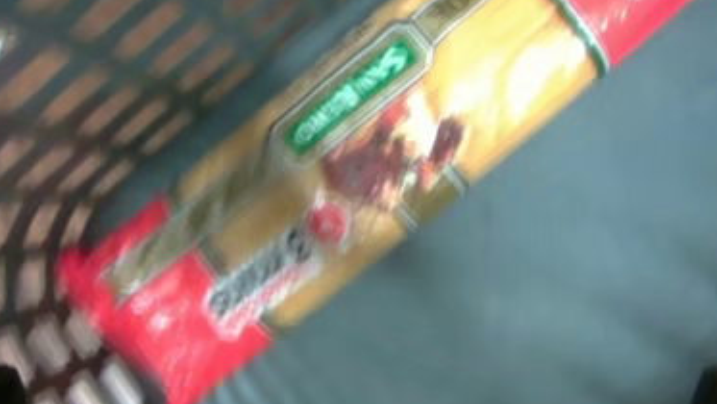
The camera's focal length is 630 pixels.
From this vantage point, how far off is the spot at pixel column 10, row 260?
10.4 inches.

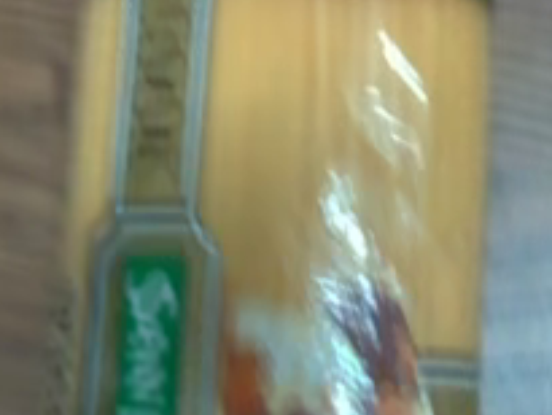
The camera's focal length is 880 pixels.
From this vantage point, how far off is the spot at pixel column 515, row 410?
7.2 inches.

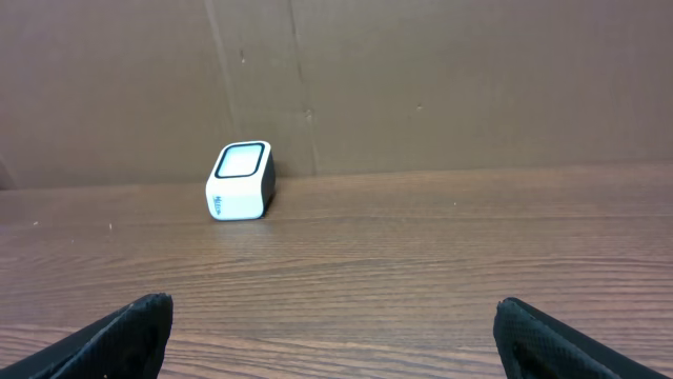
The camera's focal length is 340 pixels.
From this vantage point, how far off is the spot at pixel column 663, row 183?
19.3 inches.

